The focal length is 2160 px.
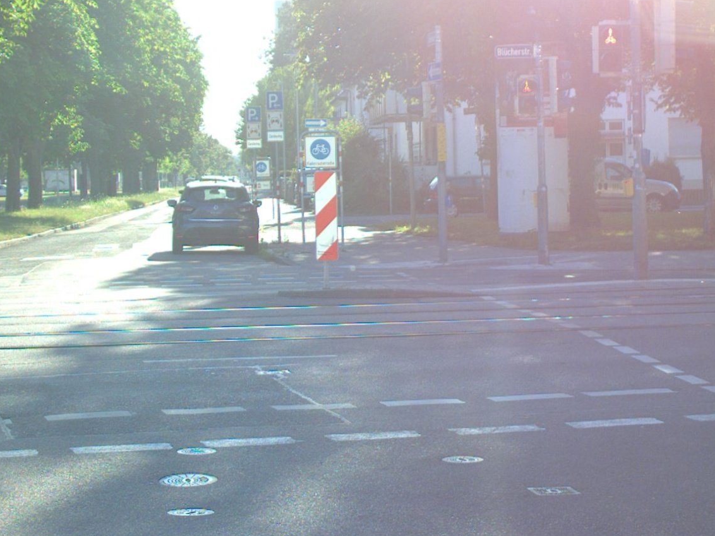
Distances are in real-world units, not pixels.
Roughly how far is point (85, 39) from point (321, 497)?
59.4 metres

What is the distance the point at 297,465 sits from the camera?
11206 millimetres

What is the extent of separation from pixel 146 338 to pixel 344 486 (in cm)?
830

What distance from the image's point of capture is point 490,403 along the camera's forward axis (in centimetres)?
1368

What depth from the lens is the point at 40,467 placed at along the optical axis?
11241 mm

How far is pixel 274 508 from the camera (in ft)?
32.6

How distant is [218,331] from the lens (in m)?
19.3

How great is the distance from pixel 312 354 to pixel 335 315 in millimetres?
4421

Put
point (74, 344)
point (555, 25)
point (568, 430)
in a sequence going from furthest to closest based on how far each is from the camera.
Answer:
point (555, 25) → point (74, 344) → point (568, 430)

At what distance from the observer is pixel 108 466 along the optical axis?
36.4ft

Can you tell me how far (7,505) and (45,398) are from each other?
4146 mm

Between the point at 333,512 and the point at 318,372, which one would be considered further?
the point at 318,372

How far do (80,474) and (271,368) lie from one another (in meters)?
4.97

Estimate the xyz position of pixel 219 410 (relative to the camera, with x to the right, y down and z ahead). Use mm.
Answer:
(-854, 875, 13419)

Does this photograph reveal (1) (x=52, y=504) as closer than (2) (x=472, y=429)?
Yes

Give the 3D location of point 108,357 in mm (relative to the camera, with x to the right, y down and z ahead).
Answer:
(-1927, 691, 16777)

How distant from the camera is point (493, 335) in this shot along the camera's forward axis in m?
18.0

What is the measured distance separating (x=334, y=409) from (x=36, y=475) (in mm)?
2955

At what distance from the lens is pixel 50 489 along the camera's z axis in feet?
34.4

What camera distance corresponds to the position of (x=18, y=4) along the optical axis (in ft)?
176

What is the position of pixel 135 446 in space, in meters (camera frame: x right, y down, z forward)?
(-1.22, 0.98, 11.91)

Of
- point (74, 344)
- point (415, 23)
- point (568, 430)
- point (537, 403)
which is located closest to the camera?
point (568, 430)
